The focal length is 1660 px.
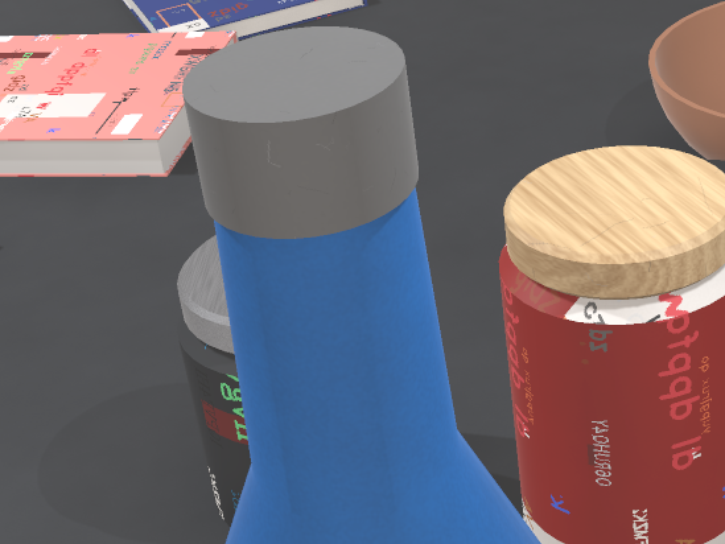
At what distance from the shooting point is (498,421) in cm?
65.2

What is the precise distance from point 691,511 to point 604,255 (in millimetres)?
94

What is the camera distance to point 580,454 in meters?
0.491

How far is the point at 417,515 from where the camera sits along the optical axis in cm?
24.3

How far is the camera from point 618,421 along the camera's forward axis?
0.479 meters

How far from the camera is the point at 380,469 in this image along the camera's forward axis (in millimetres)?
238

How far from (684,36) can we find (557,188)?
1.174 ft

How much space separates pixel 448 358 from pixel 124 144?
0.258m

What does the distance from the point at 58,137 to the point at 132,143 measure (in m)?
0.041

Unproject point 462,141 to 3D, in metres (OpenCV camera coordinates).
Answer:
(0.052, -0.068, 0.863)

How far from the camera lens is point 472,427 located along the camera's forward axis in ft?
2.137

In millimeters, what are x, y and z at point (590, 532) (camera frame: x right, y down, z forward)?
(70, 80, 505)

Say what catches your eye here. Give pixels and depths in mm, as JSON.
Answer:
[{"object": "jar", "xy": [634, 387], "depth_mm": 472}, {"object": "book", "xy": [37, 106], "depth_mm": 914}]

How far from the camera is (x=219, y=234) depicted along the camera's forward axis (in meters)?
0.228

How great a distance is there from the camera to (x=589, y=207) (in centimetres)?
47.9
